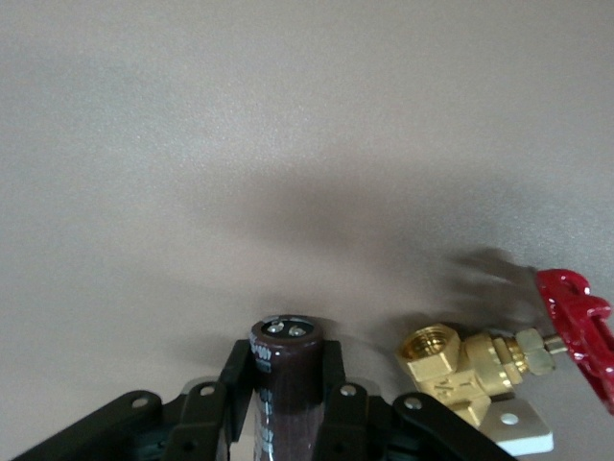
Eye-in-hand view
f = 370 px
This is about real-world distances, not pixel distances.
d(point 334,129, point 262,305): 3.2 inches
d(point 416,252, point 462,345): 1.6 inches
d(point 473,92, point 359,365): 4.8 inches
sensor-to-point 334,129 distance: 5.9 inches
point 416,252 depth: 6.1 inches
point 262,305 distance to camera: 6.4 inches
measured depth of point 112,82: 5.9 inches
